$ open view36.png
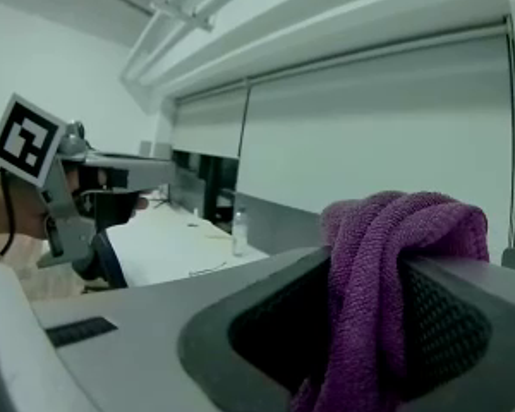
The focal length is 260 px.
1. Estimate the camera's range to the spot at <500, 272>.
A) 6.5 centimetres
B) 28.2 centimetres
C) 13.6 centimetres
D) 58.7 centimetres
A)
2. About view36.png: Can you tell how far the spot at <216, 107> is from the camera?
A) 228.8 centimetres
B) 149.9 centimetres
A)
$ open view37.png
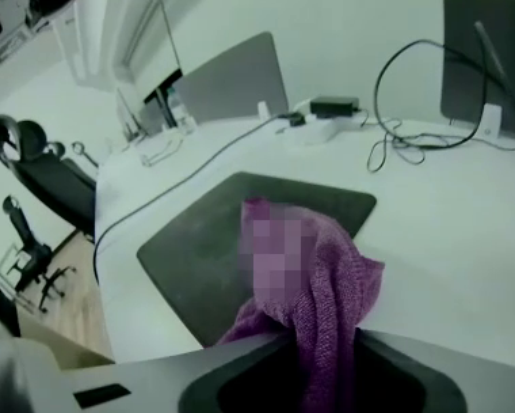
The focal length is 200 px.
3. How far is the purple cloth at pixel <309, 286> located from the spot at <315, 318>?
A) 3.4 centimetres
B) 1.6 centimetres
B)
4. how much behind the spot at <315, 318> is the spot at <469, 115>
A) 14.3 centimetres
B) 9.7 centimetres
A)
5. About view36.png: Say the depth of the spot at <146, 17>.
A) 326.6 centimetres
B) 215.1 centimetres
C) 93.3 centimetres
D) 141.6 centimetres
A)
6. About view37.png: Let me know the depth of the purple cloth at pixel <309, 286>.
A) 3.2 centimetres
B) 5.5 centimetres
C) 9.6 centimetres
C)
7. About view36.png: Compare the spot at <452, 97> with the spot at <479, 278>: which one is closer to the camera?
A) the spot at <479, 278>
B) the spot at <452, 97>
A)
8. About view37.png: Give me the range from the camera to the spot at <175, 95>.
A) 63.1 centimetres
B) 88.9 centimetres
B)
